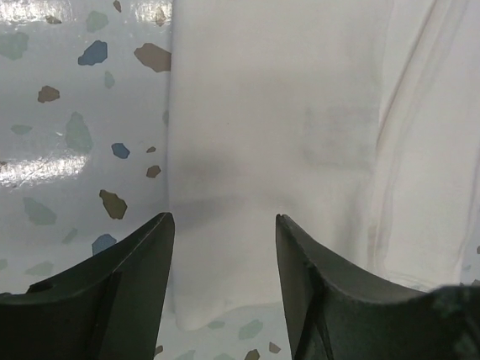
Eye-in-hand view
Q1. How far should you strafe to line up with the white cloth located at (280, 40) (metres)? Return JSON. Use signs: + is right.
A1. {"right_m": 0.030}

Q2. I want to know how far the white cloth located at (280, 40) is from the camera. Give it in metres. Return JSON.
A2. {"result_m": 0.182}

